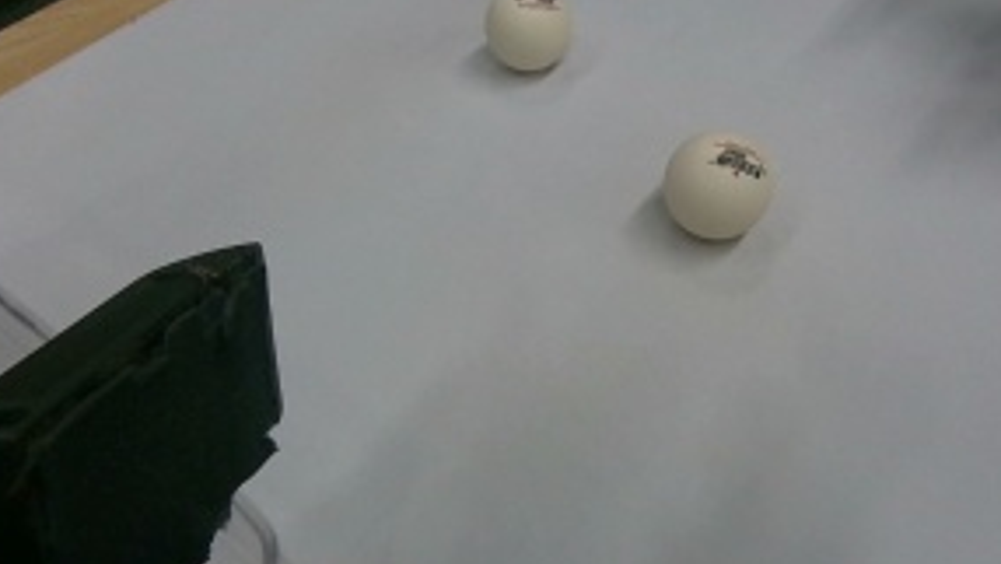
If this photo were flipped top-to-bottom, which side of the white ball at (530, 19) would the ping-pong ball at (719, 187) be on: right or left?
Right
Making a two-panel strip of the ping-pong ball at (719, 187) and the white ball at (530, 19) arranged as they are in the photo, which panel goes on the right, the white ball at (530, 19) or the ping-pong ball at (719, 187)?
The ping-pong ball
In a coordinate system for this image where y increases upward, would the white ball at (530, 19) get a higher y value than the ping-pong ball at (719, 187)?
Yes
